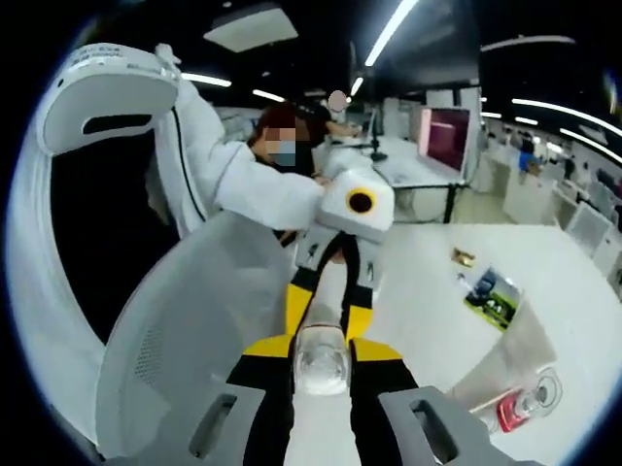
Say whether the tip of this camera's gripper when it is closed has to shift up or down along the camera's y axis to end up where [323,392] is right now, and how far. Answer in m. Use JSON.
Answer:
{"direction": "down", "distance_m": 0.022}

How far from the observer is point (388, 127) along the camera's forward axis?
3.804m

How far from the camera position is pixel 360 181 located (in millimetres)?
182

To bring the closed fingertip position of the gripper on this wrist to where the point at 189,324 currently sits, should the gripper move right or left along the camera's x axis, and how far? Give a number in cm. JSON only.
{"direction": "left", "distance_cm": 18.8}

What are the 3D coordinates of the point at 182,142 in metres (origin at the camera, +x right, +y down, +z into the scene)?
(-0.223, -0.157, 0.236)

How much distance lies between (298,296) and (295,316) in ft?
0.057

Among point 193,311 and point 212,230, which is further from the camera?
point 212,230

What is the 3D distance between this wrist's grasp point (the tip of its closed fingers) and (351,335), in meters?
0.029

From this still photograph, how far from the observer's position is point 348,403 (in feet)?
0.675

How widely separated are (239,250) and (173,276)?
134 mm

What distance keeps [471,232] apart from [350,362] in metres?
0.623

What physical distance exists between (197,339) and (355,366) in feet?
0.795

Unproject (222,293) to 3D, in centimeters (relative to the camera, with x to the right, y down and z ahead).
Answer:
(-15.6, 7.7, 27.9)

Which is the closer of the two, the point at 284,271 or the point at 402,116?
the point at 284,271

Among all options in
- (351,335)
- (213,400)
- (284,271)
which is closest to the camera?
(213,400)

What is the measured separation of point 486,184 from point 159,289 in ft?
13.225

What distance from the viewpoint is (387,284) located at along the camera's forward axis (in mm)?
387

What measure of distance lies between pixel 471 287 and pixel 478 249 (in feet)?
0.546

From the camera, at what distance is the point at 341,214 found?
207 mm

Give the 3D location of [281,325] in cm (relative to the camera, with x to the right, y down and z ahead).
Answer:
(-7.7, 14.8, 34.2)

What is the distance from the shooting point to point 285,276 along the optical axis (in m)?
0.422

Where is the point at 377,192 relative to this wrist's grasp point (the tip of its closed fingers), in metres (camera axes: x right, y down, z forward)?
(0.038, -0.102, 0.056)

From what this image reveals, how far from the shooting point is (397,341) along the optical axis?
0.280m

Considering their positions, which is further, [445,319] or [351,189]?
[445,319]

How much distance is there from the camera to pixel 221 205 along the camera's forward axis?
306 mm

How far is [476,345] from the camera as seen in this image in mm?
237

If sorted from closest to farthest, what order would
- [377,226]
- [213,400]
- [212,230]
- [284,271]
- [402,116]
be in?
1. [213,400]
2. [377,226]
3. [212,230]
4. [284,271]
5. [402,116]
